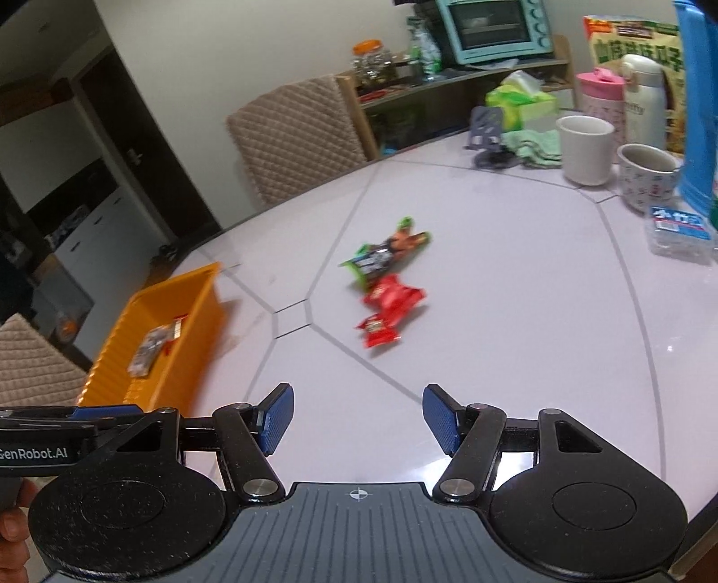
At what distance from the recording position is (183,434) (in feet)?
0.26

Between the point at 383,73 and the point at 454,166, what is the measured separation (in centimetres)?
78.2

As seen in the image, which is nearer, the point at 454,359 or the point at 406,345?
the point at 454,359

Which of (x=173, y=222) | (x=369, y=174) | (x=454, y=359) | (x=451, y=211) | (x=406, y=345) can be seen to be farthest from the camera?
(x=173, y=222)

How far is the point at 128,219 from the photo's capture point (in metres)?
2.42

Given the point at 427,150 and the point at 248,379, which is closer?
the point at 248,379

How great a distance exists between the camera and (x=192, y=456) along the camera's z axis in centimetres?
30.2

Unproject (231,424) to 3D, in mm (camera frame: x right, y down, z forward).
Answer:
(-35, 31, 82)

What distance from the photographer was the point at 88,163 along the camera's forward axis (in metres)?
2.00

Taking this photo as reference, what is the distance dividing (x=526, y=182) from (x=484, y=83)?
3.153ft

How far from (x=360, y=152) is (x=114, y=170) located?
266.9 centimetres

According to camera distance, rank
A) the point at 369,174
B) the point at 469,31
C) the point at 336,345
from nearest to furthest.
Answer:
the point at 336,345
the point at 369,174
the point at 469,31

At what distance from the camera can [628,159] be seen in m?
0.30

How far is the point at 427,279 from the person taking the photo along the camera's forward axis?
36.0 centimetres

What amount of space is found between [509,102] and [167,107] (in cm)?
133.6

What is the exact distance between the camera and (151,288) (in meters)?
0.46

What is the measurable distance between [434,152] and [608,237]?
1.296ft

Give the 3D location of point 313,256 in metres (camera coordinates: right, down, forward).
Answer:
(-0.066, -0.076, 0.472)

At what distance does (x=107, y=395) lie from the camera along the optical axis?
0.38 m

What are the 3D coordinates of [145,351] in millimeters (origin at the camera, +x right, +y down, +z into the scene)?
(-318, 62, 422)

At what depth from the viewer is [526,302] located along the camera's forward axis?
0.957ft

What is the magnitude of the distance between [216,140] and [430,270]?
131.1cm

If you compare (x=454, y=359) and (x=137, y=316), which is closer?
(x=454, y=359)
